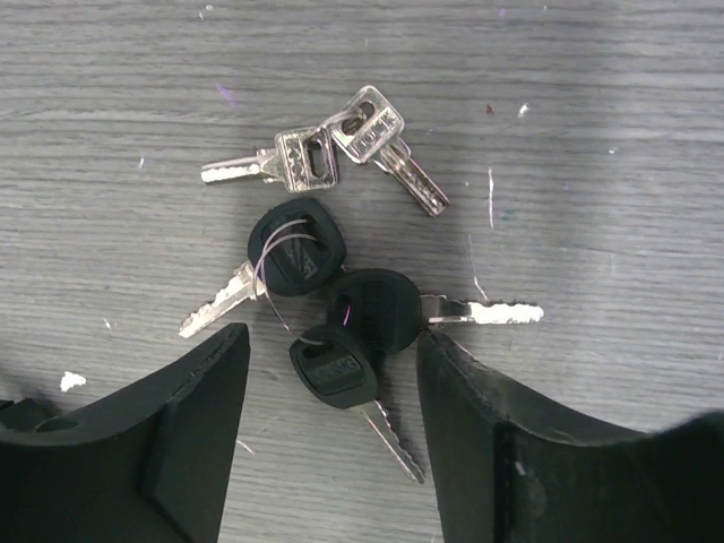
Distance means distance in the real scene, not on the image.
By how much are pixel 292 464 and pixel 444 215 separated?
0.318ft

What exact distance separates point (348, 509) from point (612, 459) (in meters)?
0.14

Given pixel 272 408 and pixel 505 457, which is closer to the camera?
pixel 505 457

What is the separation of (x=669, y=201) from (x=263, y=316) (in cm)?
12.2

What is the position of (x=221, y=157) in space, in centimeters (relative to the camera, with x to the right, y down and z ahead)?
(-4.2, -3.4, 14.5)

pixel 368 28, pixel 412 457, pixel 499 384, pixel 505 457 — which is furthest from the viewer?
pixel 412 457

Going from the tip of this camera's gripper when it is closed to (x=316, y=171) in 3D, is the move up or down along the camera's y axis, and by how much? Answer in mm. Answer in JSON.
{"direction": "up", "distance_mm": 49}

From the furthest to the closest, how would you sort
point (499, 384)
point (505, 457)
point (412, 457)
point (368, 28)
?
point (412, 457)
point (368, 28)
point (499, 384)
point (505, 457)

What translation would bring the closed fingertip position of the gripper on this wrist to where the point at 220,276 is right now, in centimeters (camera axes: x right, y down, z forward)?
(-3.5, -1.8, 0.4)

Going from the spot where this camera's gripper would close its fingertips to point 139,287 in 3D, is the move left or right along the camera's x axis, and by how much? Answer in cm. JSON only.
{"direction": "left", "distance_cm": 6.3}

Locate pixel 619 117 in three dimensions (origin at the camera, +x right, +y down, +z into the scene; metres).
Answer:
(0.069, -0.041, 0.134)

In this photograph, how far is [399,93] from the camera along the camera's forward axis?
0.452ft

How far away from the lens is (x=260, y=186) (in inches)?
5.75

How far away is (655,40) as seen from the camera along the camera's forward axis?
0.426 feet

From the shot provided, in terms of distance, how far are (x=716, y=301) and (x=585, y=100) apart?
6.8cm

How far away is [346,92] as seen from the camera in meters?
0.14

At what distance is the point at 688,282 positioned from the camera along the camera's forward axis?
0.14 meters

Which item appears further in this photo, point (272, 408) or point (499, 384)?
point (272, 408)

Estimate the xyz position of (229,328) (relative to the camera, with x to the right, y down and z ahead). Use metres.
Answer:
(-0.038, 0.016, 0.138)

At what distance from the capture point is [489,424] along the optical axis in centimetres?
7.8

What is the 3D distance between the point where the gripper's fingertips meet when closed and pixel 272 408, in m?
0.04

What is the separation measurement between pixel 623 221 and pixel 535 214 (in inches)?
0.95

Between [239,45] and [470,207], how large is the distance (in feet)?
0.27

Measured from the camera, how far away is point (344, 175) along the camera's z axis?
5.65 inches

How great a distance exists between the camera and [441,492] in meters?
0.12

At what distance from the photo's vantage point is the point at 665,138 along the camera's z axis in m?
0.13

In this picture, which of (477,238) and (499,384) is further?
(477,238)
